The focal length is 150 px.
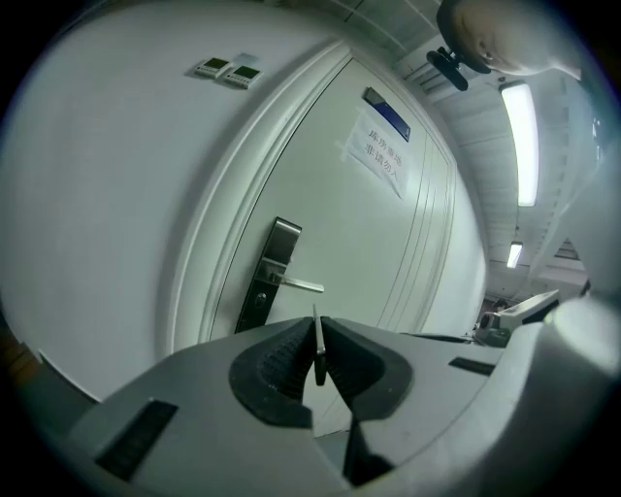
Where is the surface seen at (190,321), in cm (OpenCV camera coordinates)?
(-28.6, 17.6, 26.3)

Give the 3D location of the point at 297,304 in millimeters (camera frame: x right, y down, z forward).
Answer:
(-41, 156, 381)

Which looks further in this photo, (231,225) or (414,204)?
(414,204)

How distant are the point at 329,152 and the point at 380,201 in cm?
23.6

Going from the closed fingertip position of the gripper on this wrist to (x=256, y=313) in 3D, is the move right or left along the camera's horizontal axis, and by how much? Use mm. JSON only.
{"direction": "left", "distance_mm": 144}

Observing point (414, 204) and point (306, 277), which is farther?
point (414, 204)

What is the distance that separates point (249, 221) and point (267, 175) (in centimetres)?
11.9

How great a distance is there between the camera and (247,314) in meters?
0.318

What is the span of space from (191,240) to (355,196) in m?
0.439

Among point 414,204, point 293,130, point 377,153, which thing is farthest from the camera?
point 414,204

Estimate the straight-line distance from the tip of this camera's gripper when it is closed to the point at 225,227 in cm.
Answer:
28.1

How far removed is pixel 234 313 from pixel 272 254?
17.3cm

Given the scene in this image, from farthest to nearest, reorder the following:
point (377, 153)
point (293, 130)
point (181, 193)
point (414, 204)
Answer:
point (414, 204)
point (377, 153)
point (293, 130)
point (181, 193)

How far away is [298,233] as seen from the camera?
1.178 ft

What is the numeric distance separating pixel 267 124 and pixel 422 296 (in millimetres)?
956

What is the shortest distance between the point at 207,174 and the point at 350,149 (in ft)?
1.335

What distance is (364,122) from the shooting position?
16.38 inches

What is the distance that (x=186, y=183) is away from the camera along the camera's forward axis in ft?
0.814

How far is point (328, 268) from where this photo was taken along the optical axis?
40.9cm

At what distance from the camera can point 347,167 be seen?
0.406 meters

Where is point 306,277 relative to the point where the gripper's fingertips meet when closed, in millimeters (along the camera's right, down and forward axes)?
(-25, 27, 275)

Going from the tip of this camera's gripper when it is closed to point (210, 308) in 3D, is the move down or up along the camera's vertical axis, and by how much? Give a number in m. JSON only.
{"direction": "down", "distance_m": 0.091}

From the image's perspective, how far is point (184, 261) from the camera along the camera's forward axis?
245 mm

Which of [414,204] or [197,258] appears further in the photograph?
[414,204]

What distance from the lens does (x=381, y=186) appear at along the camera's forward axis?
46.4 centimetres

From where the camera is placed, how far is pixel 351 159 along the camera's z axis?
0.408 m

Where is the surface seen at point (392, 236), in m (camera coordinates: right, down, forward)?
(0.296, -0.040, 0.504)
